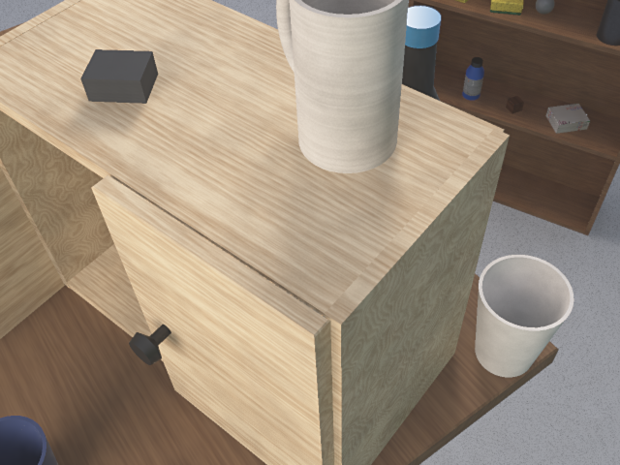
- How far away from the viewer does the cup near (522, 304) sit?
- The cup near (522, 304) sits about 0.645 m away.
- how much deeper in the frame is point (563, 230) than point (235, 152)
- Roughly 1.506 m.
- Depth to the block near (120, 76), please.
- I'd say 0.470 m.
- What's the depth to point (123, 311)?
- 0.696 m from the camera.
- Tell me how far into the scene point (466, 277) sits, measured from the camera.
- Roughly 0.545 m from the viewpoint.
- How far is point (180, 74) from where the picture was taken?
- It's roughly 0.502 m from the lens.
